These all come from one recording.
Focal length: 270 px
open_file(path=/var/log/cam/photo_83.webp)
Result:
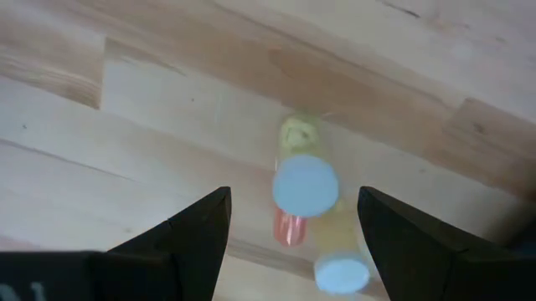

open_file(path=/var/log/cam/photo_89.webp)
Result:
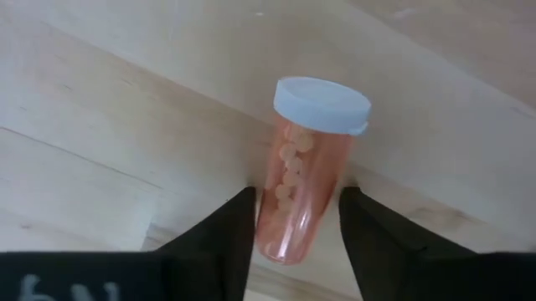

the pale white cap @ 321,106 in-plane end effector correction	Right by 0.2 inches; up by 1.6 inches.
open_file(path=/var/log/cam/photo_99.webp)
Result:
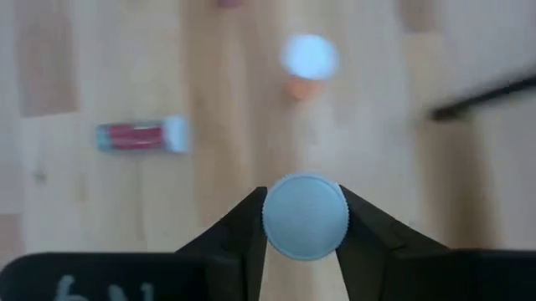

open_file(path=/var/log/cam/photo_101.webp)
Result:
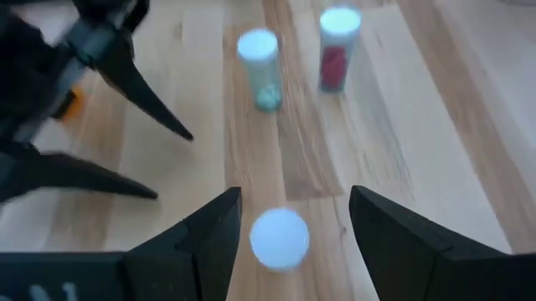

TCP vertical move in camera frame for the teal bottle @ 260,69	Up.
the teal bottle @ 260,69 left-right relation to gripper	Left.
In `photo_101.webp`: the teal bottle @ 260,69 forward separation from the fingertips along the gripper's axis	3.6 inches.
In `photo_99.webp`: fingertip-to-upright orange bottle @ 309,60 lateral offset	Right by 0.4 inches.
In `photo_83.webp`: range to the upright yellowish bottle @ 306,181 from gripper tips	0.3 inches.
